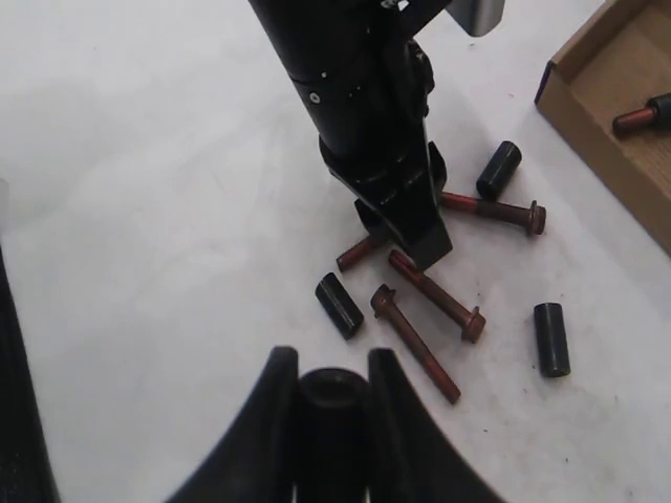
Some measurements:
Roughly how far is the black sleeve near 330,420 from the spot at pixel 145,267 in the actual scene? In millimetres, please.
approx 280 millimeters

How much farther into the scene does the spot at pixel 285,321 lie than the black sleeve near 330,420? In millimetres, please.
Just about 222 millimeters.

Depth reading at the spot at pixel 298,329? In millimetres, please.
It's 316 millimeters away.

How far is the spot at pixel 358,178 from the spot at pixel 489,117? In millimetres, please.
I'd say 155 millimeters.

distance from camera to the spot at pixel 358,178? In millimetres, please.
Roughly 234 millimeters.

